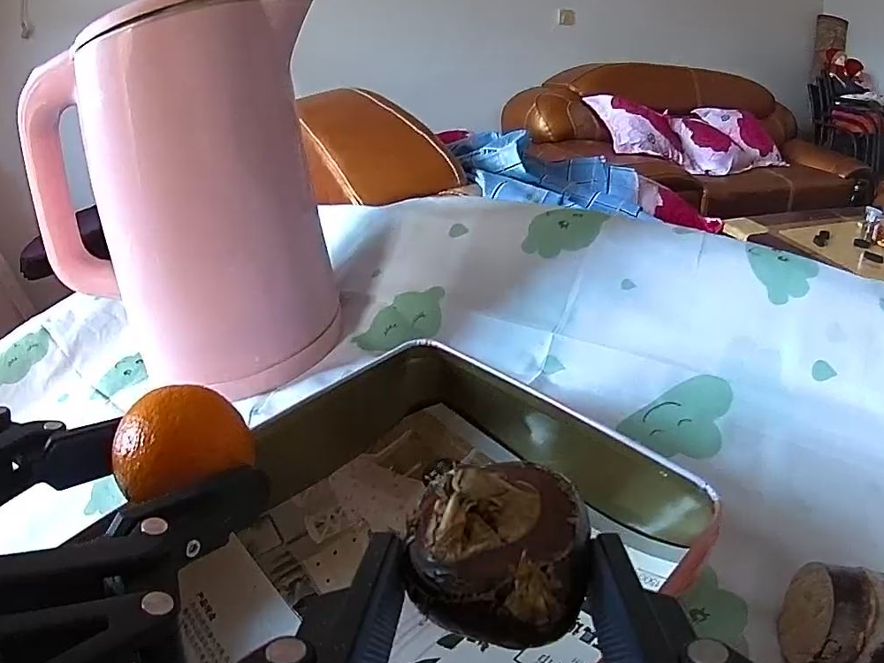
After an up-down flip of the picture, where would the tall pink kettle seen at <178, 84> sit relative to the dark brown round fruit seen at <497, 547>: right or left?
Left.
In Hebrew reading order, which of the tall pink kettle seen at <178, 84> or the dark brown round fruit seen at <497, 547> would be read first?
The dark brown round fruit.
